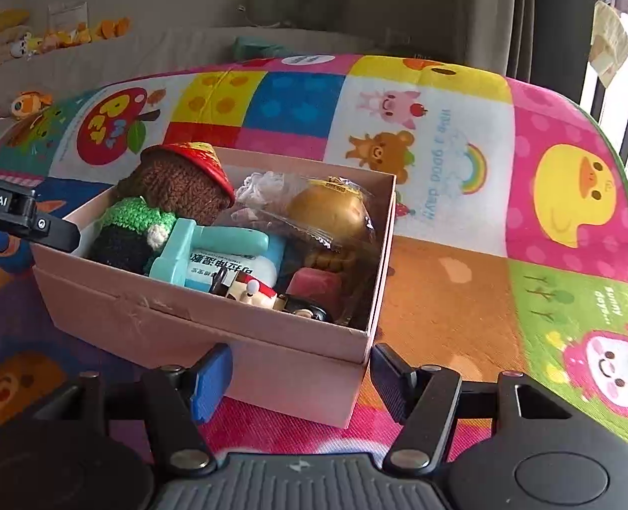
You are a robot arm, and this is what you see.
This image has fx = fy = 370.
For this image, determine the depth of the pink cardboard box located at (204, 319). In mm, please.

142 millimetres

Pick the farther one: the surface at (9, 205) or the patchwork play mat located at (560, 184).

the patchwork play mat located at (560, 184)

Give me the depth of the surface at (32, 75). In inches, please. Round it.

45 inches

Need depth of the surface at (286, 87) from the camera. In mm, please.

406 millimetres

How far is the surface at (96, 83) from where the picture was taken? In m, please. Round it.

1.08 metres

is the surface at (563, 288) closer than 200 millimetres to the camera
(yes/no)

no

